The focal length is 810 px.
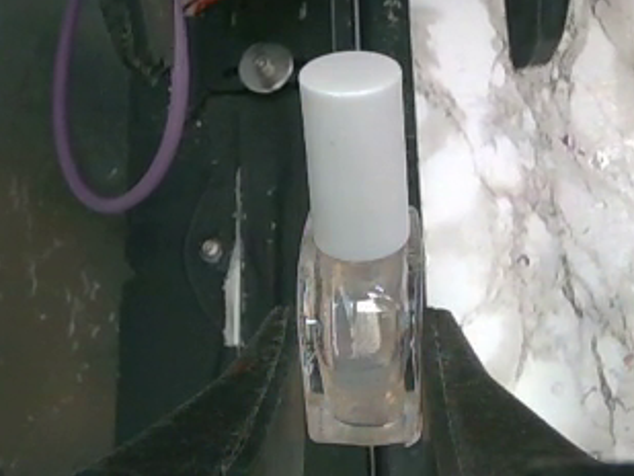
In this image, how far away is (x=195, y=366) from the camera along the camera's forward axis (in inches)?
15.79

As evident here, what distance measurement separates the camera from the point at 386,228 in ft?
0.42

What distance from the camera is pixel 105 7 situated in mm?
113

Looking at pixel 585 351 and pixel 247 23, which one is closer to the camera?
pixel 585 351

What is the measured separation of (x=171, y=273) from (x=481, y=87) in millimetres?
183

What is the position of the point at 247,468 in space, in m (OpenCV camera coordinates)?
(-0.007, 0.023, 0.082)

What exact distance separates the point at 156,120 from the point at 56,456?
0.583 feet

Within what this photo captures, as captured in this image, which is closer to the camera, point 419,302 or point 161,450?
point 161,450

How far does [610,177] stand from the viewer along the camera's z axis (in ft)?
1.23

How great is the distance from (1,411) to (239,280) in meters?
0.14

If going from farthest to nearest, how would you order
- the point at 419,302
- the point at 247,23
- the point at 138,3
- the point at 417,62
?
the point at 247,23 → the point at 417,62 → the point at 419,302 → the point at 138,3

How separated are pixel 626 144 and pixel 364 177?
11.57 inches

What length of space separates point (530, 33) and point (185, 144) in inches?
13.30

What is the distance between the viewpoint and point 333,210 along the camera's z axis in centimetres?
12.6

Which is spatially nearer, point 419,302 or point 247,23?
point 419,302

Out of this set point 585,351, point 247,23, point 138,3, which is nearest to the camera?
point 138,3

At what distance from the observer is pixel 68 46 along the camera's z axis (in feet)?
1.53

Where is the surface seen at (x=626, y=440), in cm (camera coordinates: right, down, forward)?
(13.6, 8.9, 34.3)

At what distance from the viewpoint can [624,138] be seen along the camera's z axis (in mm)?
377

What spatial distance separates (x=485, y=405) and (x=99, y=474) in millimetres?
44

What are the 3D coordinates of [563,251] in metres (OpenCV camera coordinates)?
(0.116, 0.006, 0.371)

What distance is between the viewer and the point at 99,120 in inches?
17.79

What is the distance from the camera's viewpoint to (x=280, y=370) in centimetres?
11.1
